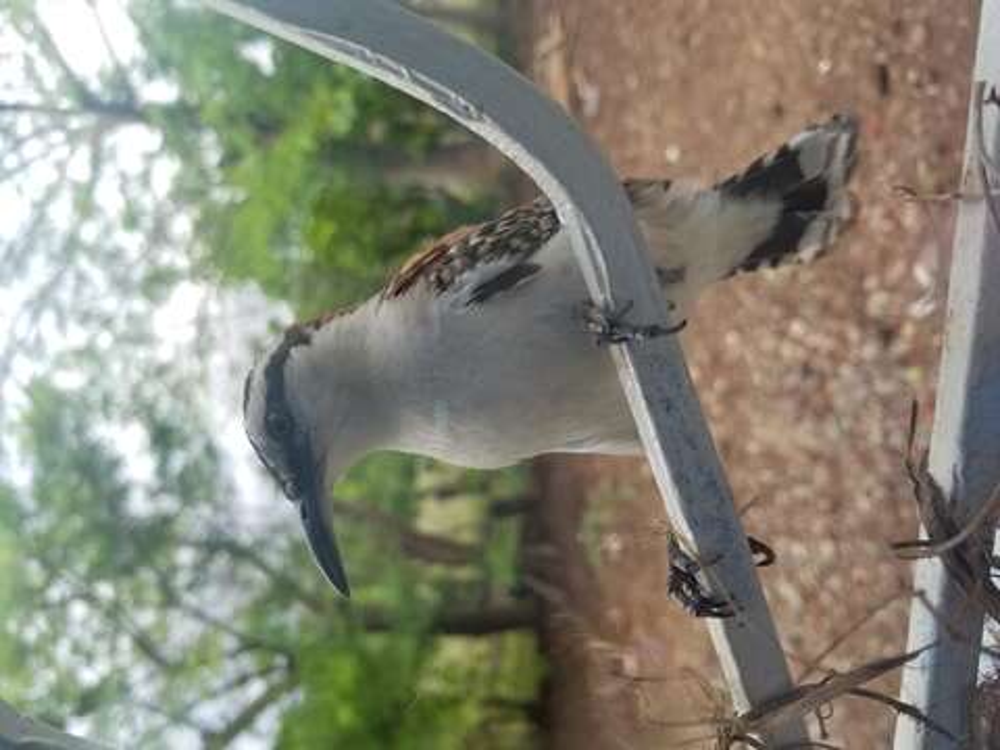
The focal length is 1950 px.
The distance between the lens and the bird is 45.8 centimeters.
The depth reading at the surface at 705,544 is 39.0 centimeters.
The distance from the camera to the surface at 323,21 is 36.3 centimeters.
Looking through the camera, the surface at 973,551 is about 38.1 centimeters away.
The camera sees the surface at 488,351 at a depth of 46.3 centimeters.
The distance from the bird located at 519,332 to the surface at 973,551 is 12.5 centimeters.
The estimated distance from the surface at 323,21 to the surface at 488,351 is 12.0 centimeters.
